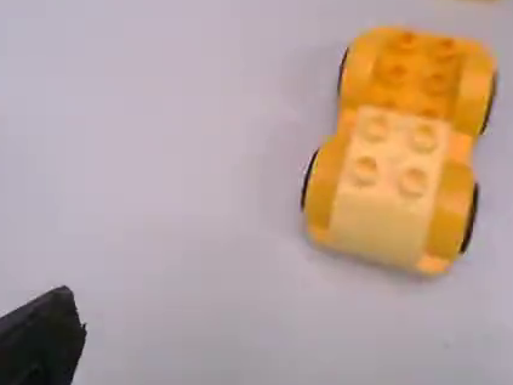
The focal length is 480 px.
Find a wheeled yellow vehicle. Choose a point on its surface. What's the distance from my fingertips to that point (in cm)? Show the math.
Where the fingertips would meet: at (311, 311), depth ≈ 9.5 cm
Wheeled yellow vehicle: at (391, 190), depth ≈ 15.5 cm
Forward = object depth − fingertip depth = 15.5 − 9.5 = 6.0 cm
Right of the fingertips ≈ 2.6 cm
Down from the fingertips ≈ -1.8 cm
Total distance = √(forward² + right² + down²) = √(6.0² + 2.6² + (-1.8)²) = 6.8 cm
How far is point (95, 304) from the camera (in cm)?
19.1
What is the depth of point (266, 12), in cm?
23.7
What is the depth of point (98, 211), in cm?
20.7
